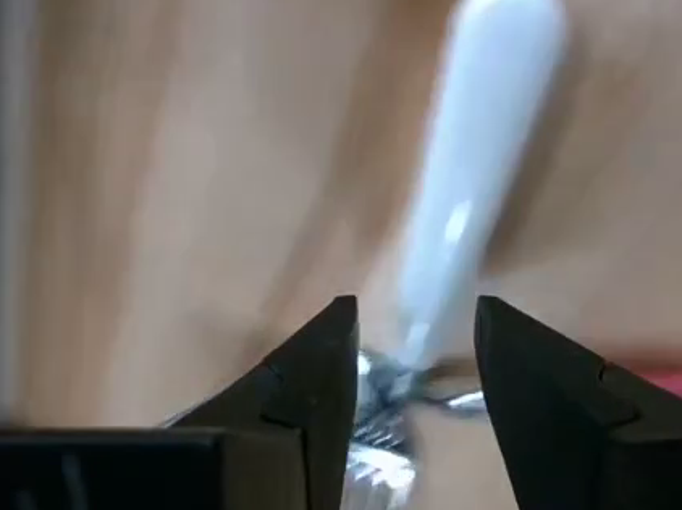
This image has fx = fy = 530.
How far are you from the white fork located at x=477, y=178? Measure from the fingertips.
3.2 cm, roughly.
